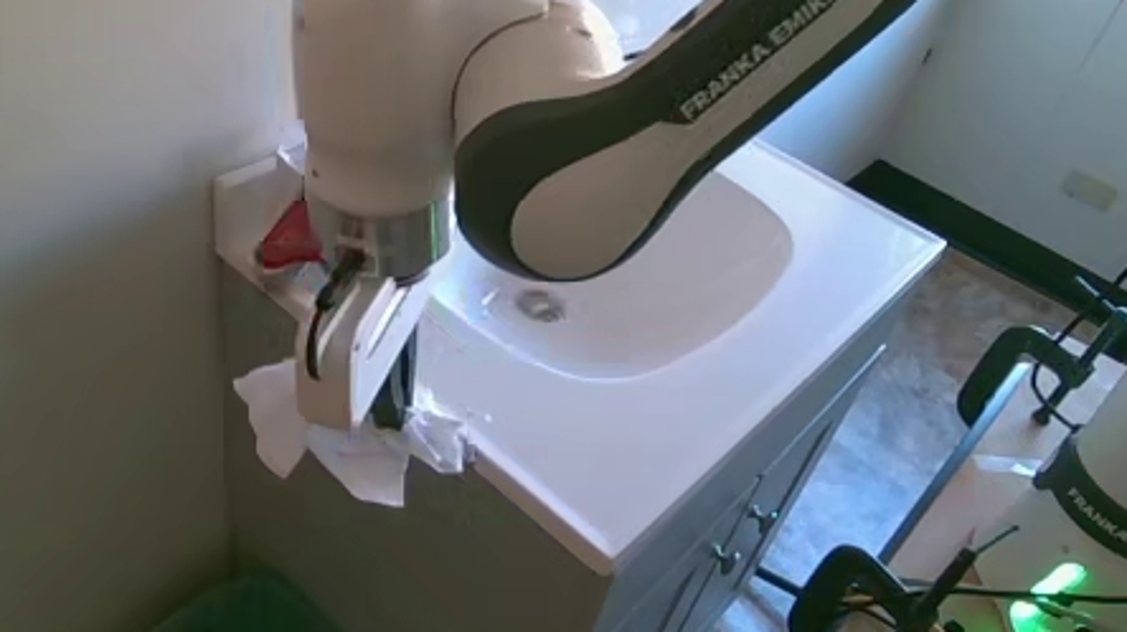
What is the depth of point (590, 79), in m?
0.467
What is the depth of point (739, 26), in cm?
42.7
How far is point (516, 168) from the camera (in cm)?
45.2
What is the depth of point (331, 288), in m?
0.556
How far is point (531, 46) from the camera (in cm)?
49.8
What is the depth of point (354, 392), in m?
0.581
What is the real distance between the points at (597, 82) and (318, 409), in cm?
25.1
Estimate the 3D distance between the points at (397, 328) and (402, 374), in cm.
7.0
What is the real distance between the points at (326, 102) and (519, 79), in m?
0.101
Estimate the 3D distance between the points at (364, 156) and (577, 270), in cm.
13.1
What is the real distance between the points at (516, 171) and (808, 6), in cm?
14.1
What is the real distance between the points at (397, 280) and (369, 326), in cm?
4.0
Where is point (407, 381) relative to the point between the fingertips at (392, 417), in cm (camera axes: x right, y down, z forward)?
1.2, -2.7, -2.3
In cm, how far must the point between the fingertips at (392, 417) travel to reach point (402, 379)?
4.9
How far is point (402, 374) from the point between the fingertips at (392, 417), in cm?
5.4
